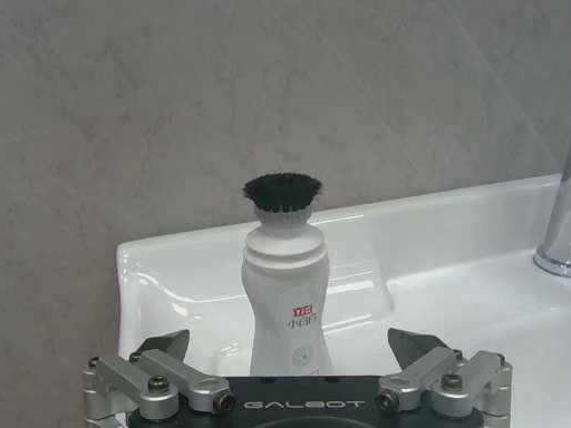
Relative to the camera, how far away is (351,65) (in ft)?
1.24

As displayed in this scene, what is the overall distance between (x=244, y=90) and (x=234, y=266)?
144 mm

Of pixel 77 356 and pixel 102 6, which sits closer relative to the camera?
pixel 102 6

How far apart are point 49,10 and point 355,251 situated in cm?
29.8

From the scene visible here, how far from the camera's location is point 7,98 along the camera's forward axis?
0.31 meters

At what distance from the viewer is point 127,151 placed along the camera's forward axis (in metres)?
0.35

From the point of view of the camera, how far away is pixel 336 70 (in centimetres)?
37.6

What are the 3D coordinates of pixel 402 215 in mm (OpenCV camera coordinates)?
(107, 2, 408)

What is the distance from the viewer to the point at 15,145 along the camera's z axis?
32.2 centimetres

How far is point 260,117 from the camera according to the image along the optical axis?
14.54 inches

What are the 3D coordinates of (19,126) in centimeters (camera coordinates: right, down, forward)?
(-19.7, -6.5, 31.9)

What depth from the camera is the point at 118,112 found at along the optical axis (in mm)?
336

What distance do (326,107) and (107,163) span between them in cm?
18.7

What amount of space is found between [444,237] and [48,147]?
352 mm

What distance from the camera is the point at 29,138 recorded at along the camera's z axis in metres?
0.32

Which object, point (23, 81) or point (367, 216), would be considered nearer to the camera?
point (23, 81)
